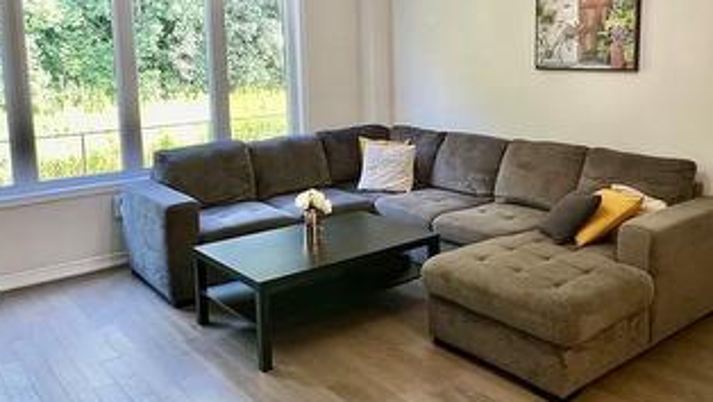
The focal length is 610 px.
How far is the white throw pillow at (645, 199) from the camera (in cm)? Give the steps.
Edge pixels: (610, 185), (665, 209)
Real size ≈ 31.6 cm
Size in the image = √((665 - 610)² + (209 - 185)²) = 60 px
Distance from the camera = focal length · real size / size in the image = 610 · 31.6 / 60 = 321.3 cm
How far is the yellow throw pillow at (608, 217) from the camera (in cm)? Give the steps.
Edge pixels: (574, 243), (642, 194)
Real size ≈ 42.4 cm
Size in the image = √((642 - 574)² + (243 - 194)²) = 84 px
Distance from the camera = focal length · real size / size in the image = 610 · 42.4 / 84 = 307.9 cm
